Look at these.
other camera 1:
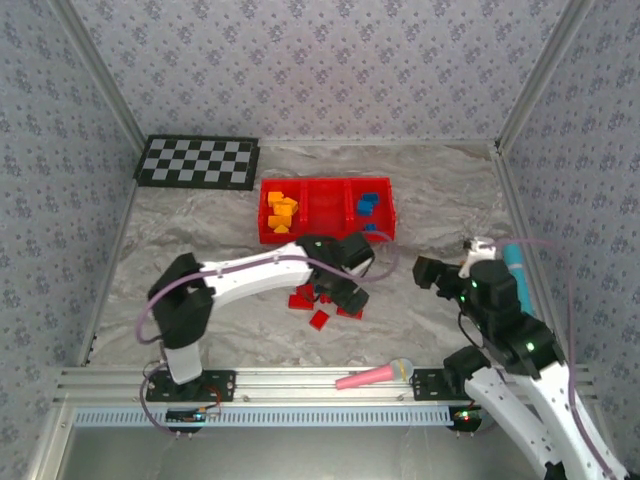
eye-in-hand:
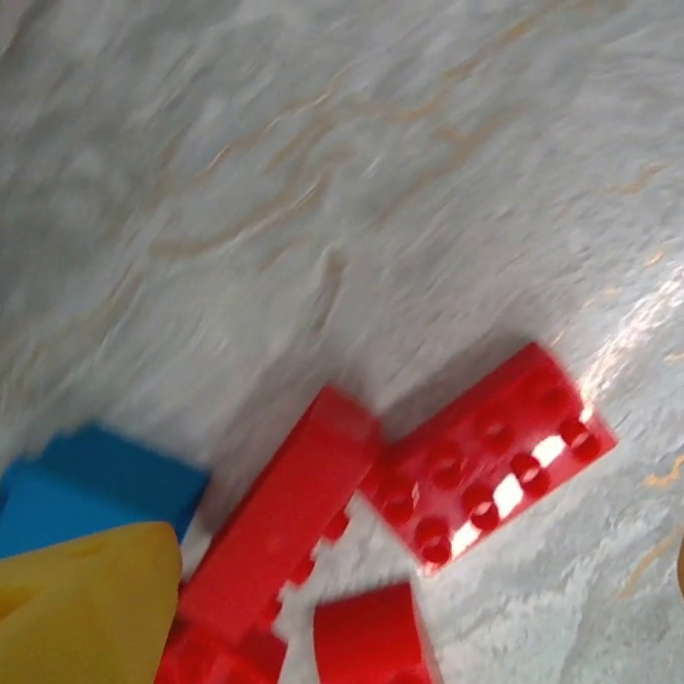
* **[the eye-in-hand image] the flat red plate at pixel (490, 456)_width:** 34mm
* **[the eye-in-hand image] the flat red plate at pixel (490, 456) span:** 61mm
